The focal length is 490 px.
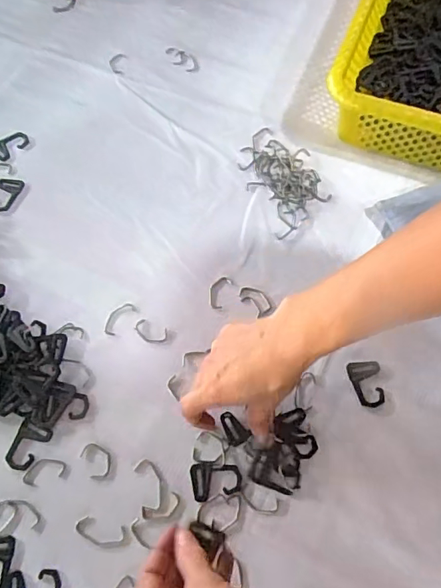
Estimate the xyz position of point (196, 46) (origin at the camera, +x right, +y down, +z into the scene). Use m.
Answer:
(-0.031, -0.322, 0.635)

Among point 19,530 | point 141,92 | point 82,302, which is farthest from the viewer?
point 141,92

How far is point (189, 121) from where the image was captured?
23.01 inches

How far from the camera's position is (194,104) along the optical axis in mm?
596

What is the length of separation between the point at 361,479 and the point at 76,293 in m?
0.32

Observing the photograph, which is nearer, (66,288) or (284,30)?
(66,288)

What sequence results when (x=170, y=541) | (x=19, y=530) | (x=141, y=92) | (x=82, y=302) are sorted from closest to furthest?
(x=170, y=541), (x=19, y=530), (x=82, y=302), (x=141, y=92)

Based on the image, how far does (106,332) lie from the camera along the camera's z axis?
0.48 m

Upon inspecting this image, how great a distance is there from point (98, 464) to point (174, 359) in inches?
4.42

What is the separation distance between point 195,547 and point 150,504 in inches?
3.14

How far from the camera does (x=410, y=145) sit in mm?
526

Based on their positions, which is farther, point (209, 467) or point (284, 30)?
point (284, 30)

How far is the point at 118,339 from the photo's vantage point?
47.5cm

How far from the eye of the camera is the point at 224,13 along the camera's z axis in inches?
25.97

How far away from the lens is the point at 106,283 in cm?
49.9

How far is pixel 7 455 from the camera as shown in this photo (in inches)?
17.00

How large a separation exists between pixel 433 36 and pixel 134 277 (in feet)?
1.57

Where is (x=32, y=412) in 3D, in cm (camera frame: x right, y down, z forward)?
(-16.9, 10.7, 44.4)

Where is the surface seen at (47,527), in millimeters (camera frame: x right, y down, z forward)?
(-142, 192, 407)

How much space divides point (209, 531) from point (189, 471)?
65mm

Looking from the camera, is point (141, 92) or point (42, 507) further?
point (141, 92)

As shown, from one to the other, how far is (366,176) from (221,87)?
21.2cm

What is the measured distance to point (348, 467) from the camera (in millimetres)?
425
